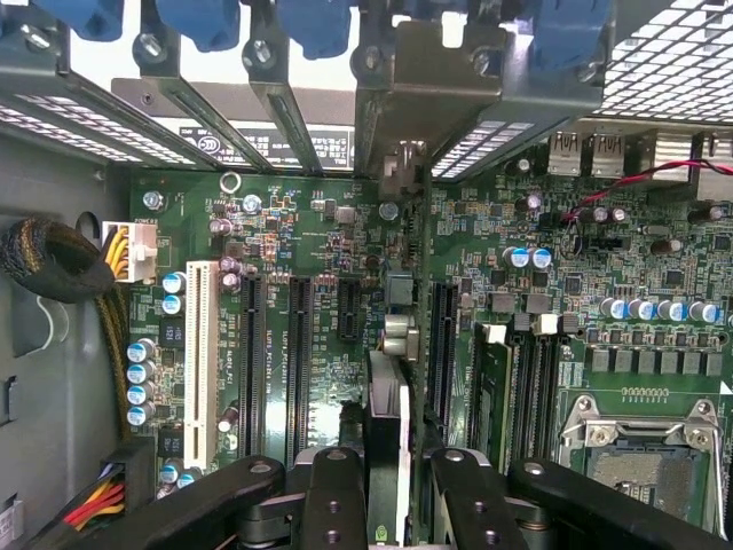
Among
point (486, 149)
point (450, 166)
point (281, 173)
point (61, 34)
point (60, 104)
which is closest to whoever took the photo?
point (61, 34)

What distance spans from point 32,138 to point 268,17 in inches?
3.98

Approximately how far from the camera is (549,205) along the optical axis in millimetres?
195

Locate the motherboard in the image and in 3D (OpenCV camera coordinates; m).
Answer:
[321,228], at (-0.019, -0.022, 0.194)

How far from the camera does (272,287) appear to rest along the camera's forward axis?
195 millimetres

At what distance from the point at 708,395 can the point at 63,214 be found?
10.96 inches

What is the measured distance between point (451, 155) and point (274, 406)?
12.9 centimetres

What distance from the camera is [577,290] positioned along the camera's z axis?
0.652ft

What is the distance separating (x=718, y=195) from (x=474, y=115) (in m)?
0.13

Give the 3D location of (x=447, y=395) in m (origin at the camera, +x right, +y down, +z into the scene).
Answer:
(0.035, 0.050, 0.195)

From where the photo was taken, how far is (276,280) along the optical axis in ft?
0.64

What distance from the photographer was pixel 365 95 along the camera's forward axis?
0.294 feet

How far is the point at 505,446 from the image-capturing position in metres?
0.18

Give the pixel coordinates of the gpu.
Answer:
[384, 424]

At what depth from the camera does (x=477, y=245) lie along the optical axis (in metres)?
0.20

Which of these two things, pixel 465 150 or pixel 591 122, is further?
pixel 591 122

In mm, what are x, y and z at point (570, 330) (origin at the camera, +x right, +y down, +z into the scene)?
(83, 20, 182)

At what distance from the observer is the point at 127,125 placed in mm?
121
